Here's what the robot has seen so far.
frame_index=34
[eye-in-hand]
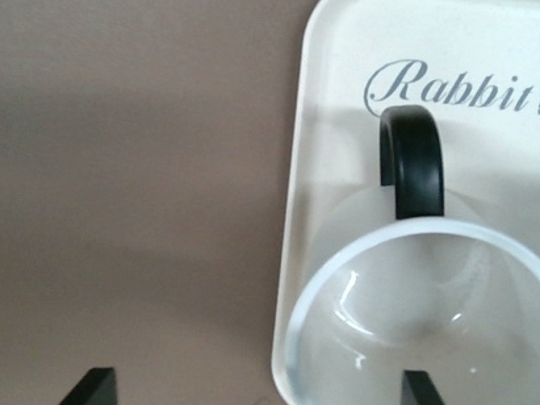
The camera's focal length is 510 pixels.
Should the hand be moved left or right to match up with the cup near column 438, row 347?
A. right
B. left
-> A. right
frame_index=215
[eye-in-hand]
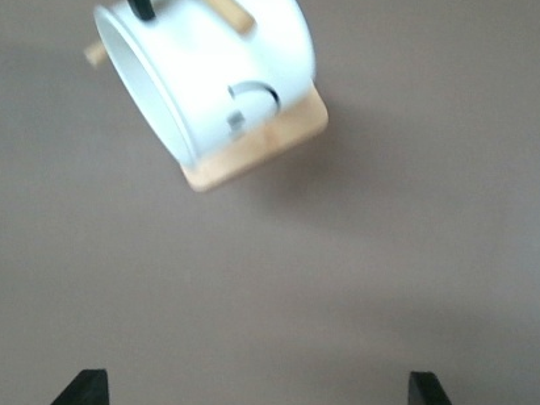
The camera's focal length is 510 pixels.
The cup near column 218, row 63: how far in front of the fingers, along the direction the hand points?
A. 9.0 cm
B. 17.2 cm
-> A. 9.0 cm
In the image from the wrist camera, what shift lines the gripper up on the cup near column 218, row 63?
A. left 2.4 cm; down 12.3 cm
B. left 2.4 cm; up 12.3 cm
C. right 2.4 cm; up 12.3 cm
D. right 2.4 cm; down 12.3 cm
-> B. left 2.4 cm; up 12.3 cm
